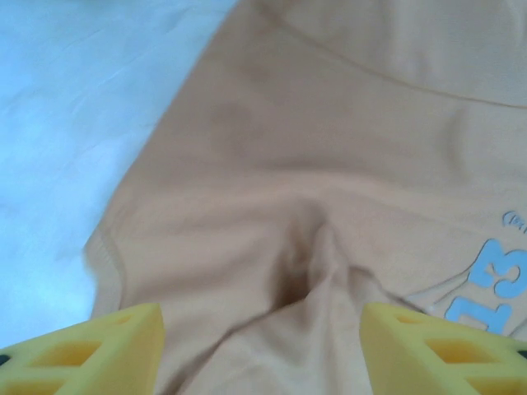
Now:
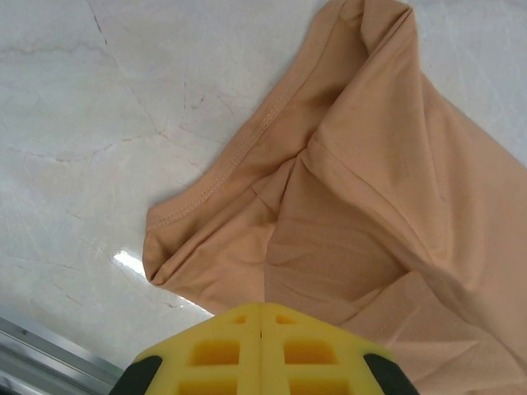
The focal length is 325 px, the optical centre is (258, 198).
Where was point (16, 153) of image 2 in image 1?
out of view
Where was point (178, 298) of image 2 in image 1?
out of view
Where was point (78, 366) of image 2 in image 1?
out of view
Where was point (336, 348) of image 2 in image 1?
on the gripper
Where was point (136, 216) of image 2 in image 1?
out of view
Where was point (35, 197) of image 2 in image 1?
out of view
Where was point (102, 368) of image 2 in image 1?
out of view
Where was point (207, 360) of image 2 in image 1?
on the gripper
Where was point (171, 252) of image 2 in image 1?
out of view
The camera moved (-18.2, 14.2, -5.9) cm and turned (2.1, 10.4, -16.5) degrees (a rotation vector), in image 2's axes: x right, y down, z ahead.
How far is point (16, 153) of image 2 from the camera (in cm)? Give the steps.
Same point in image 1: out of view, so can't triangulate
Depth ≈ 19.8 cm
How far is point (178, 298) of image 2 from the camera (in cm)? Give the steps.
Same point in image 1: out of view, so can't triangulate
Depth ≈ 21.5 cm
